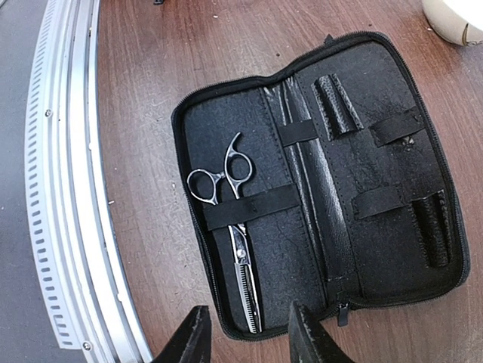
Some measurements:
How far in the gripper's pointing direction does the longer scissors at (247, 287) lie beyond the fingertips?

0.079 m more.

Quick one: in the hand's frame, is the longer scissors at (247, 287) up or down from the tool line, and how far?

It's 0.068 m down.

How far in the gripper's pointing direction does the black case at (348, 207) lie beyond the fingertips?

0.103 m more.

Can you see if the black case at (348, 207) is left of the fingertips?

No

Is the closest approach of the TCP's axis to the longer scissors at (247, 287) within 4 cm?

No

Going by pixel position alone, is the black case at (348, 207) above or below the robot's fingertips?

In the picture, the black case at (348, 207) is above the robot's fingertips.

